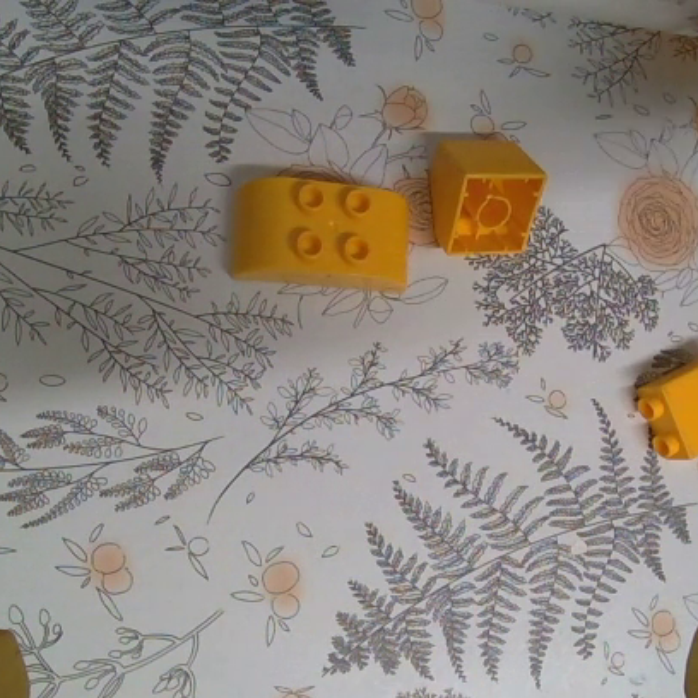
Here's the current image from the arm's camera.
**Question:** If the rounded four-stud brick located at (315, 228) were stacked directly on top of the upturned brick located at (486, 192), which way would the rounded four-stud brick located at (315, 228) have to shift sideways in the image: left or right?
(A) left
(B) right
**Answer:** (B) right

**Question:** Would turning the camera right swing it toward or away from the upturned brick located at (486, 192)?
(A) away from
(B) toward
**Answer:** (B) toward

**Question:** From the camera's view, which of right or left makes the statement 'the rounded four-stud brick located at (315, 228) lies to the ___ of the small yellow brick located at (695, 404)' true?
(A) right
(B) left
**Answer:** (B) left

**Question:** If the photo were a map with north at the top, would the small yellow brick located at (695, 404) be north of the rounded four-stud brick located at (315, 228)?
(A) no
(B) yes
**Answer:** (A) no

